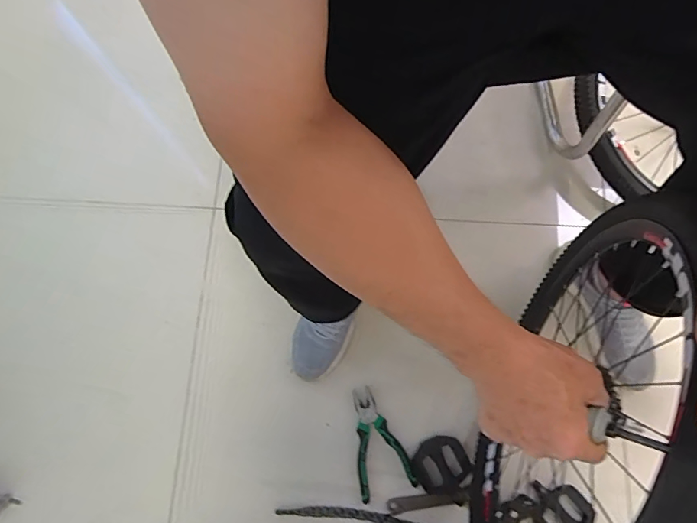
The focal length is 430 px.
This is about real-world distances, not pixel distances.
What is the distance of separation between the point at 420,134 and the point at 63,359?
93.6 cm

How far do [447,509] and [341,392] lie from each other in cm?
26.2

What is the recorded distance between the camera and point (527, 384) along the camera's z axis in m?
0.318

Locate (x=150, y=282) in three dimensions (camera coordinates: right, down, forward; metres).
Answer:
(-0.495, 0.052, 1.099)

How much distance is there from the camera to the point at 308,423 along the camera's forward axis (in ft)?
2.702

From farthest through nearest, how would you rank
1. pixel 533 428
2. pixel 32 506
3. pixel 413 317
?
1. pixel 32 506
2. pixel 533 428
3. pixel 413 317

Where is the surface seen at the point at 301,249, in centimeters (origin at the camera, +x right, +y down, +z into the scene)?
(-2.9, -0.7, 27.0)

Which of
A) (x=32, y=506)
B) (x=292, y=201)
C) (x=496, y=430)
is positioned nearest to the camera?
(x=292, y=201)

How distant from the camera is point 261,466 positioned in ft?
2.565

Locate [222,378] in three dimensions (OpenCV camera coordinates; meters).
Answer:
(-0.227, 0.211, 0.787)

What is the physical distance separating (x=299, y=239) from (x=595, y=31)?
1.196 feet

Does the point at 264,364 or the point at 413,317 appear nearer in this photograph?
the point at 413,317

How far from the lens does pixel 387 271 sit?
0.278 meters

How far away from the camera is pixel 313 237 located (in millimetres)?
264

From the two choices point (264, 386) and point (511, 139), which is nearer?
point (264, 386)

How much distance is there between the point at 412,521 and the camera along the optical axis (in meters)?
0.739

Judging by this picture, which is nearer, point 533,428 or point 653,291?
point 533,428

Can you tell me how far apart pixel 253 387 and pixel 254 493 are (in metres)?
0.178

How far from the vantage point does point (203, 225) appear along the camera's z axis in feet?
3.983

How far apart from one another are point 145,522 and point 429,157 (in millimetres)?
797

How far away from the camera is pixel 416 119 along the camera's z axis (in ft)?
1.190

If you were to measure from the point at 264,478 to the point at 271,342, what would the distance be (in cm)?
23.8

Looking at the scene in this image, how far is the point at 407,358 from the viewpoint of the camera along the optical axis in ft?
2.624
